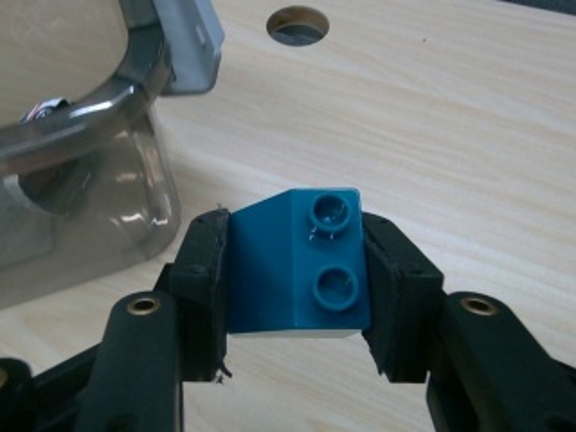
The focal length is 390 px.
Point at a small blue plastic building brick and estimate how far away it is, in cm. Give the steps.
Position in the image: (296, 234)
Edge pixels: (296, 189), (299, 330)
Size in pixels = √((299 − 296)² + (330 − 189)²) = 141 px
Real size ≈ 2.9 cm
Depth = focal length × real size ÷ size in pixels = 390 × 2.9 ÷ 141 = 8.0 cm
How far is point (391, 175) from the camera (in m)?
0.240
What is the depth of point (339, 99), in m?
0.271
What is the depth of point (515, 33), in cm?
29.5
